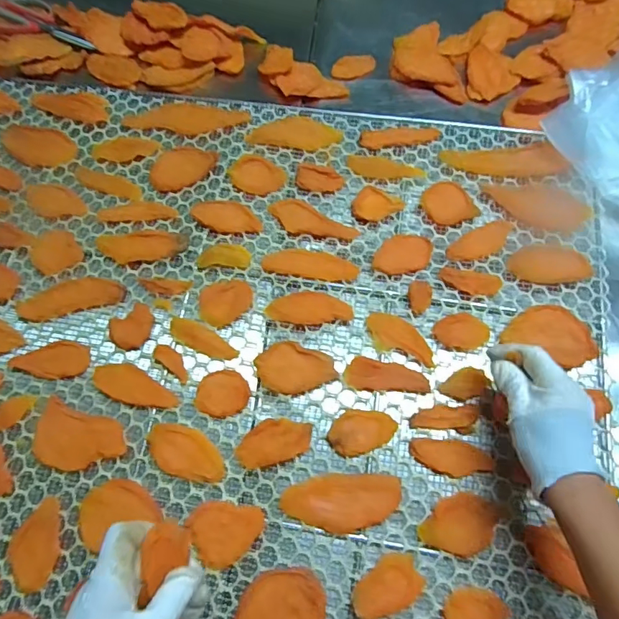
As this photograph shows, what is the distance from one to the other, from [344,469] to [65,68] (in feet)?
2.212

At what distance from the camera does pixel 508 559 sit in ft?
1.443

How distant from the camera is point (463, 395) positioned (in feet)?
1.644

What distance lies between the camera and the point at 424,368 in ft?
1.688

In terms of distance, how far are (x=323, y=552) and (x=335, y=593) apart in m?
0.035

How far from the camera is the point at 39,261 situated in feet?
1.885

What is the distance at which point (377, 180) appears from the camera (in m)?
0.601

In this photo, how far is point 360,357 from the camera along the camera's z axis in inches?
20.06

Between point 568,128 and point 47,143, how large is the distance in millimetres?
677

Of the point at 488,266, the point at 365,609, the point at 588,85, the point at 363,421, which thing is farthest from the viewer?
the point at 588,85

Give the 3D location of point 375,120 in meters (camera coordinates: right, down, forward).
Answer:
(0.089, -0.255, 0.635)

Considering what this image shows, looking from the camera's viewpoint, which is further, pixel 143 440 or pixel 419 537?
pixel 143 440

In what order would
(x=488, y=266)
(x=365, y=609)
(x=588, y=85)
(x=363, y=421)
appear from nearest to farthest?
(x=365, y=609), (x=363, y=421), (x=488, y=266), (x=588, y=85)

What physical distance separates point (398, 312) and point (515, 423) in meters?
0.179

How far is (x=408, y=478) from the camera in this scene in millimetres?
472

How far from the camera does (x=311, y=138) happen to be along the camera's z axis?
62.3cm

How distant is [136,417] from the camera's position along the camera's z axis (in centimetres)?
50.5

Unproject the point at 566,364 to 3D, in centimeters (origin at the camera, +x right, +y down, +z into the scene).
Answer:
(27.8, 5.9, 50.8)

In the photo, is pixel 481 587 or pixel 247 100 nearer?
pixel 481 587

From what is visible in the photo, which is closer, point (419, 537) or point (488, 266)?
point (419, 537)

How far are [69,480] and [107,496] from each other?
49 mm

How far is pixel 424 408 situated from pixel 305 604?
21.8cm

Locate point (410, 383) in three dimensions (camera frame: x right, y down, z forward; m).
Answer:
(0.108, 0.079, 0.505)
